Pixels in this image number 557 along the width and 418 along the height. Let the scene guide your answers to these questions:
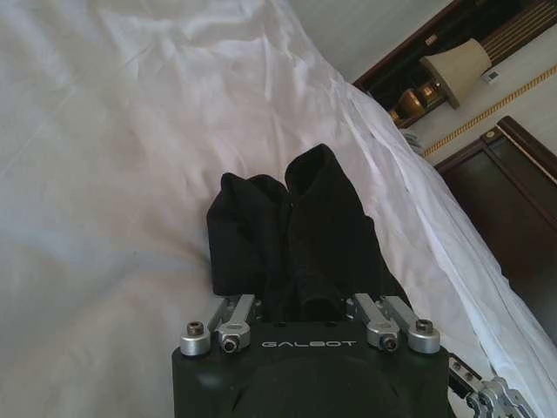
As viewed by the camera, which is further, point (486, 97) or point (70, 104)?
point (486, 97)

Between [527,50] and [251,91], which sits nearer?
[251,91]

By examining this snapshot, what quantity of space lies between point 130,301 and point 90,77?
146mm

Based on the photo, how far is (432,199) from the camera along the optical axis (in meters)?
0.993

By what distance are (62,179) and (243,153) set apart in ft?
0.527

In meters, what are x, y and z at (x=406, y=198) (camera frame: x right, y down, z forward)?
(0.330, -0.040, 0.896)

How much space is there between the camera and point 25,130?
0.153m

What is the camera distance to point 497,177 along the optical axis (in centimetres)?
198.9

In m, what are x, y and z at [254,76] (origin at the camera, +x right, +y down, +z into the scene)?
(-0.034, -0.182, 0.455)

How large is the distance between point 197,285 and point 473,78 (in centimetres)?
262.6

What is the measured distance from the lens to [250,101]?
0.374 meters

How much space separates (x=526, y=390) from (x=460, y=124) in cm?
217.8

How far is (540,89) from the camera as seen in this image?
210.7cm

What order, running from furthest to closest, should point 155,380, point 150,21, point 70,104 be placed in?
point 150,21, point 70,104, point 155,380

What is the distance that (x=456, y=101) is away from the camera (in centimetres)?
235.0

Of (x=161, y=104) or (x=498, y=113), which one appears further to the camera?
(x=498, y=113)

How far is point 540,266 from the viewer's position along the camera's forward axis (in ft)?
5.362

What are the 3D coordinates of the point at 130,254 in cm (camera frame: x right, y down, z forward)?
(-7.0, 1.9, 16.1)

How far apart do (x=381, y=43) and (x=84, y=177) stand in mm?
3811

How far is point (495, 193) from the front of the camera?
1951 millimetres

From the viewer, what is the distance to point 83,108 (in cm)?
19.0

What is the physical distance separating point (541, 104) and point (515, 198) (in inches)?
26.37

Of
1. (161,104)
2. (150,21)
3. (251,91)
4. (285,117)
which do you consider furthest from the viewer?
(285,117)
